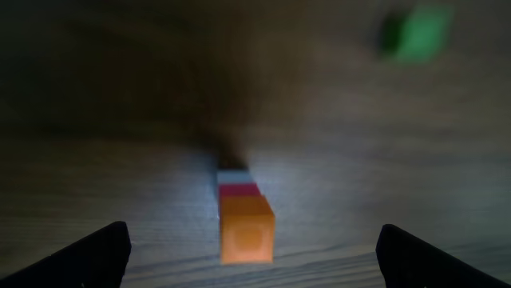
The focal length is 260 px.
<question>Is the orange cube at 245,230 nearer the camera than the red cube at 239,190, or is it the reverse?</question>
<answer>the orange cube</answer>
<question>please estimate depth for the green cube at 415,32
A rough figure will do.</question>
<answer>approximately 18 centimetres</answer>
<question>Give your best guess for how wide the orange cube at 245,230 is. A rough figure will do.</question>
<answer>approximately 3 centimetres</answer>
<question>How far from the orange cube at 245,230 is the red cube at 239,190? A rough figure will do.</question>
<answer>approximately 4 centimetres</answer>
